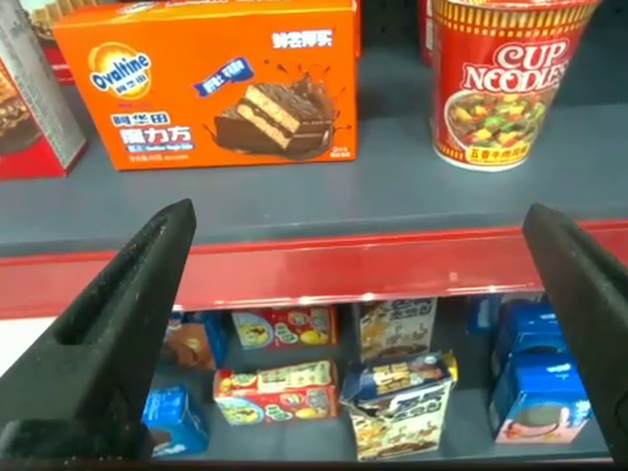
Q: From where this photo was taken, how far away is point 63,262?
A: 24.7 centimeters
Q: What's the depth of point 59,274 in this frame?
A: 24.9 centimeters
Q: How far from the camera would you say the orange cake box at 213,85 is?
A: 25.3 centimeters
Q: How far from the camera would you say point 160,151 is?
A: 28.3 centimeters
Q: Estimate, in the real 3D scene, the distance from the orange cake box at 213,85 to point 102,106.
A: 7.1 centimeters
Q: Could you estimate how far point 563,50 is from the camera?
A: 21.3 centimeters
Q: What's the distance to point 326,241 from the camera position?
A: 23.7 centimeters
